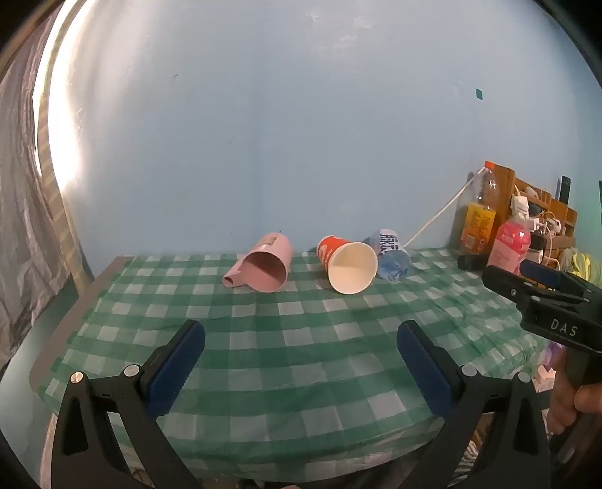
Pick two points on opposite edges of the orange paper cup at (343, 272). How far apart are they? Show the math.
Physical span ≈ 8.6 cm
Edges: (339, 292), (350, 241)
Apparent span = √((350 - 339)² + (292 - 241)²) = 52 px
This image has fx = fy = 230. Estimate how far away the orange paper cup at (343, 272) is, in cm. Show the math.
Depth = focal length · physical span / apparent span = 230 · 8.6 / 52 = 38.0 cm
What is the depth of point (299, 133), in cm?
40.8
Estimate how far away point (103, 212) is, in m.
0.397
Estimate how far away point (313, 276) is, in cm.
42.5
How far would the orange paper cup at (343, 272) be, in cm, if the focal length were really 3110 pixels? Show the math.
Depth = focal length · physical span / apparent span = 3110 · 8.6 / 52 = 514.3 cm
